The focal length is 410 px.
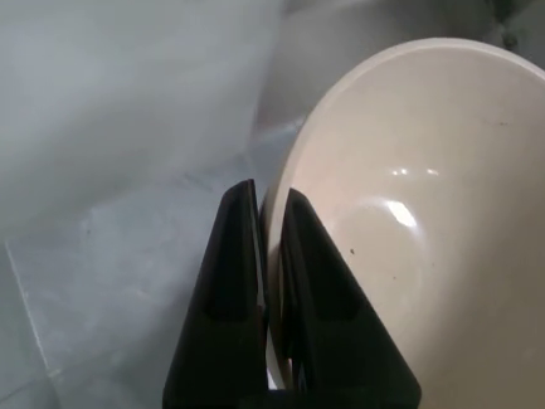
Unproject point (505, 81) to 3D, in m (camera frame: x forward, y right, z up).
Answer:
(0.143, 0.076, 0.040)

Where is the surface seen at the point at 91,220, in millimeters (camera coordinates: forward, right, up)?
(685, -314, -28)

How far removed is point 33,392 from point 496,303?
668 mm

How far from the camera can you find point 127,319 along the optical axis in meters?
0.673

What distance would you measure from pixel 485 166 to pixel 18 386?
0.660m

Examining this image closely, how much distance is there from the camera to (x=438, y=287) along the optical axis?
17.3 centimetres

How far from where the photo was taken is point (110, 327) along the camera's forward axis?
26.22 inches

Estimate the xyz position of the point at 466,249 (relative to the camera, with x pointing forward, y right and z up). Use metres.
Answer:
(0.172, 0.077, -0.018)

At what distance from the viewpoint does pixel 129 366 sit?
0.664 meters

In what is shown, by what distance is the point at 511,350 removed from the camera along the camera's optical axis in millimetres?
157

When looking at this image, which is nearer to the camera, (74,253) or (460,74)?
(460,74)

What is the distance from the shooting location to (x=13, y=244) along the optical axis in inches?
25.70

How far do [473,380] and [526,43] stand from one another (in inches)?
22.45

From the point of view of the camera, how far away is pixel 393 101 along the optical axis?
0.146 m

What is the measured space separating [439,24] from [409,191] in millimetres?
620

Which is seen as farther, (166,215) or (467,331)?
(166,215)

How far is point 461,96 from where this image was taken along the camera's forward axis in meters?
0.148

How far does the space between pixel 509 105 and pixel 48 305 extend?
2.322ft

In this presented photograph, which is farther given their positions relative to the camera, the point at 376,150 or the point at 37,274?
the point at 37,274

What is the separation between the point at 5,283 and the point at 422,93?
2.266ft

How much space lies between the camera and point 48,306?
650 millimetres
